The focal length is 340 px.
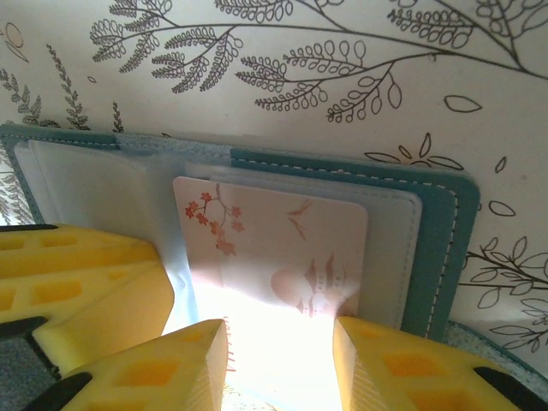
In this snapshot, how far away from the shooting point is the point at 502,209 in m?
0.07

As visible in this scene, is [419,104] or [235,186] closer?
[419,104]

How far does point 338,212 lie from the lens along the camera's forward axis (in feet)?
0.26

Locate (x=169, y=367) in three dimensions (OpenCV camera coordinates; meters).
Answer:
(-0.023, 0.034, 0.070)

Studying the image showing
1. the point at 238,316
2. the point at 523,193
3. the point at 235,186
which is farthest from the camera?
the point at 238,316

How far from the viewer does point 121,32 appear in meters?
0.09

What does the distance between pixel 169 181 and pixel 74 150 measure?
37 millimetres

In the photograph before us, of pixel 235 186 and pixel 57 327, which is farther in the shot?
pixel 235 186

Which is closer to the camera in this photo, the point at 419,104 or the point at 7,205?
the point at 419,104

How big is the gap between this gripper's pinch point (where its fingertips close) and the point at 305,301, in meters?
0.01

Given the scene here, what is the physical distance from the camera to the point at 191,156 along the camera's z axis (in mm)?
95

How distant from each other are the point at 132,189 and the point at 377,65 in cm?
7.6

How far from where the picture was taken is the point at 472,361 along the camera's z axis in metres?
0.06

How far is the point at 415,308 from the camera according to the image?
0.08m

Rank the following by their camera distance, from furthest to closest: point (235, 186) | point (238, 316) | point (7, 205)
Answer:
point (7, 205) > point (238, 316) > point (235, 186)

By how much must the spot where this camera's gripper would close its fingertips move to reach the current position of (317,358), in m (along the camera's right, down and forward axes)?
(0.012, 0.012, 0.011)

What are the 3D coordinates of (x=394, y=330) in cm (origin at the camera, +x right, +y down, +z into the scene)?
(2.8, 3.0, 7.9)

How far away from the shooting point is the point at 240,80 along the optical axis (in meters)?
0.08

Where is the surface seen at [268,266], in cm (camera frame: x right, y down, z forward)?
(-0.2, 1.7, 9.4)

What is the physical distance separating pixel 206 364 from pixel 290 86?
6.4cm

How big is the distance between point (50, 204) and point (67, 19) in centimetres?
7.0

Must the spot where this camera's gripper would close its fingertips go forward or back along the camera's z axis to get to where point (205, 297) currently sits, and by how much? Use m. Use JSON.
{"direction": "forward", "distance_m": 0.018}

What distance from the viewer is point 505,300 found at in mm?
77

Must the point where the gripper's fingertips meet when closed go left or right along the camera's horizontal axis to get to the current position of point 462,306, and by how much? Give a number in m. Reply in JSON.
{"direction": "right", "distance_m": 0.045}

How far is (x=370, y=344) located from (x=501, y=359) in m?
0.04

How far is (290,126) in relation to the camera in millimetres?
81

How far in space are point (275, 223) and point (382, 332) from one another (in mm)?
37
